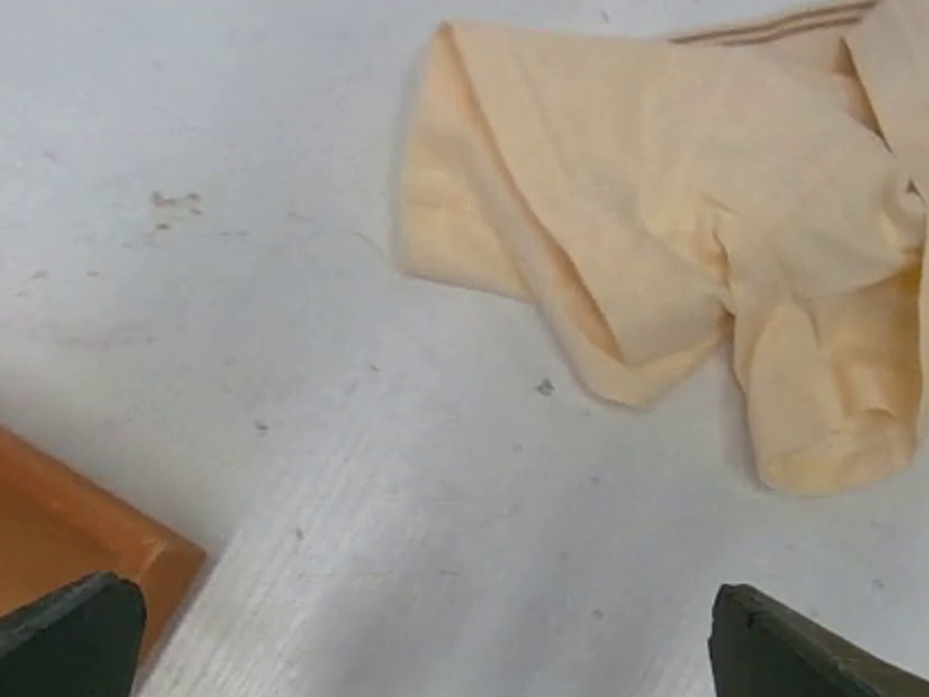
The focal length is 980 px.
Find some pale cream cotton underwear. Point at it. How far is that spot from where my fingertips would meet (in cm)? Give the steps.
Where the fingertips would meet: pixel (419, 603), depth ~ 14.9 cm
Pale cream cotton underwear: pixel (828, 179), depth ~ 27.4 cm
Forward = object depth - fingertip depth = 27.4 - 14.9 = 12.5 cm
Right of the fingertips ~ 11.1 cm
Down from the fingertips ~ -10.5 cm
Total distance = sqrt(forward**2 + right**2 + down**2) = sqrt(12.5**2 + 11.1**2 + (-10.5)**2) = 19.7 cm
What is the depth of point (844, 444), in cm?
29.3
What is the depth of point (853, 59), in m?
0.294
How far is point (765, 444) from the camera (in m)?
0.293
